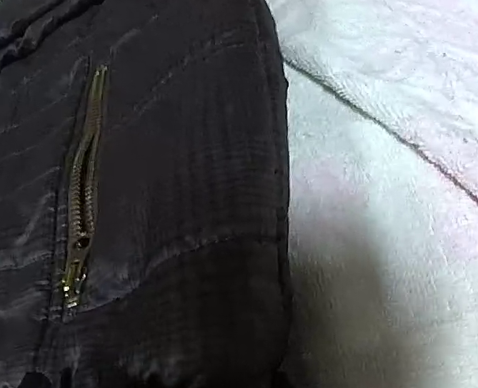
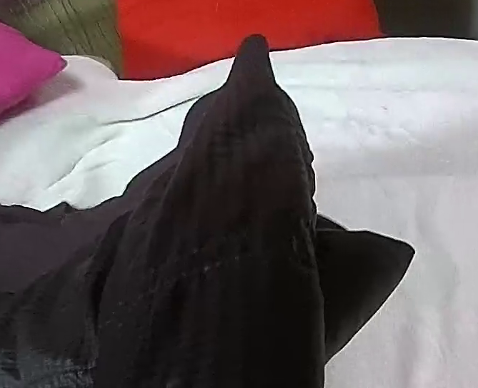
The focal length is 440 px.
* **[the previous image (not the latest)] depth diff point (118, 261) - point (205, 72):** -29 mm
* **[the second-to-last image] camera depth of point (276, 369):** 108 mm
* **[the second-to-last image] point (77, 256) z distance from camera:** 150 mm
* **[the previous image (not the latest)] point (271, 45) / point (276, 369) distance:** 118 mm
